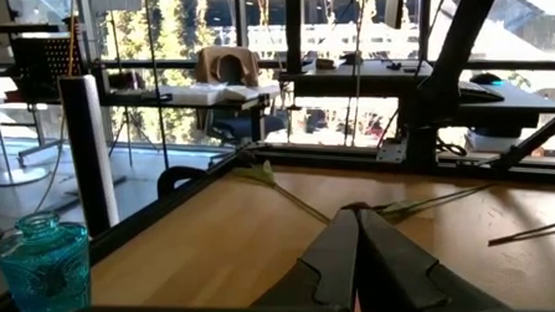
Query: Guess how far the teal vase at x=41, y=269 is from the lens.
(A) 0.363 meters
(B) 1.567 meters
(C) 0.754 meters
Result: A
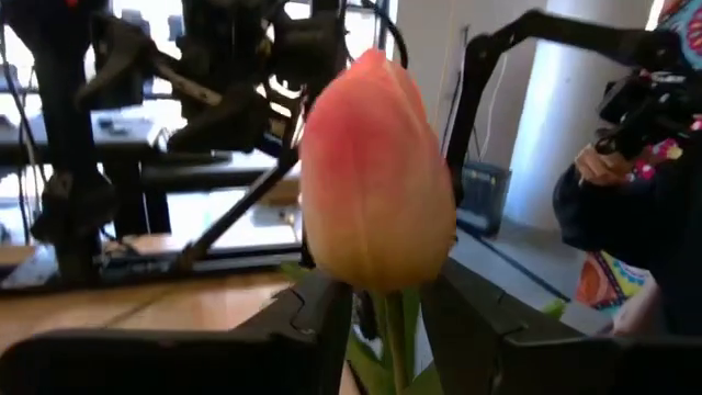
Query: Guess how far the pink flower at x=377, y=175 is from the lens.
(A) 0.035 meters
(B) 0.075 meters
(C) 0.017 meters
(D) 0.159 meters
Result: B
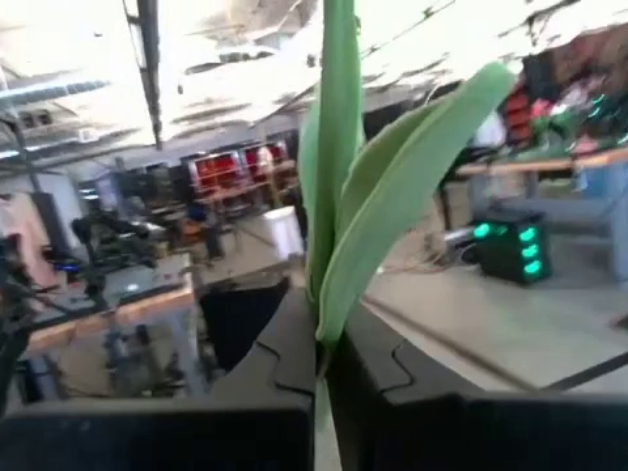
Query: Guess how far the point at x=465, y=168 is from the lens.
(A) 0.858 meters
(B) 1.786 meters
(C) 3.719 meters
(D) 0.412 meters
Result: C
